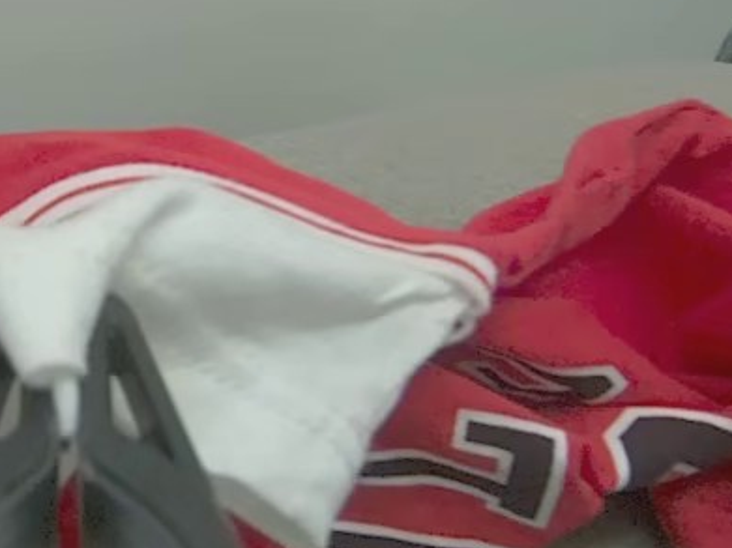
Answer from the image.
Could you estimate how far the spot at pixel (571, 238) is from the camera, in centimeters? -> 21.9 cm.
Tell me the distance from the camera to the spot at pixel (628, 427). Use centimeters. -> 21.6 cm.
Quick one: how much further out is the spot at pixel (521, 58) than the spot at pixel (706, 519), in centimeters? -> 75.7 cm.
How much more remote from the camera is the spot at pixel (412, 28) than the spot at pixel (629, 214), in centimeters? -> 62.6 cm.
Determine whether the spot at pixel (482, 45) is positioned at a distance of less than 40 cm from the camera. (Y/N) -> N.
